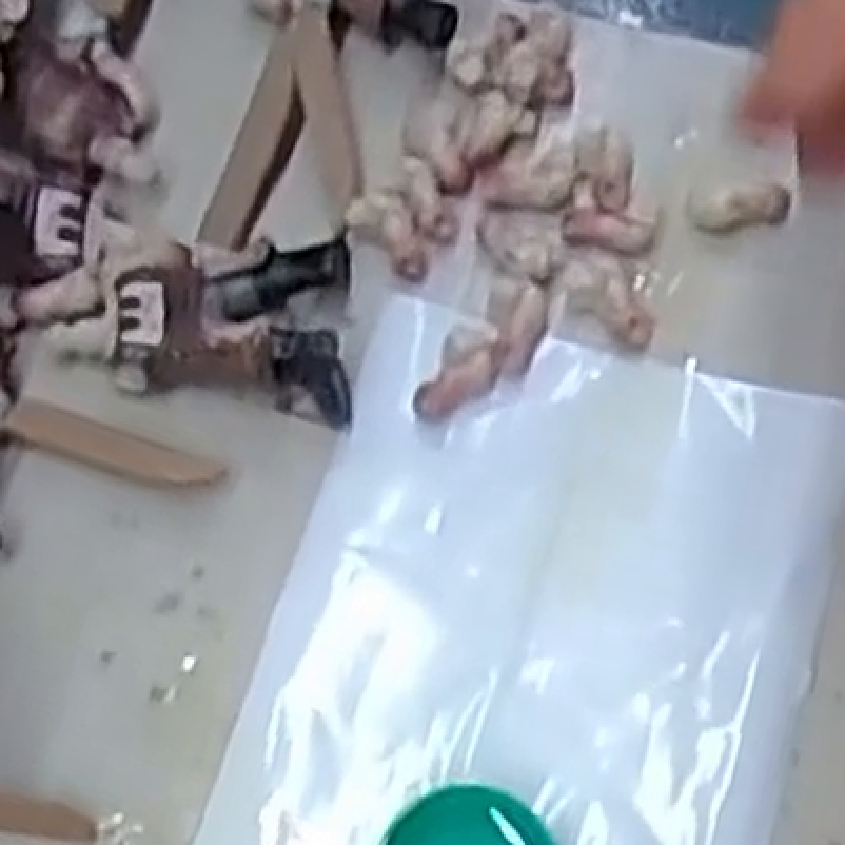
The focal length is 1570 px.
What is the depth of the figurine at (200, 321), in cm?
30.7
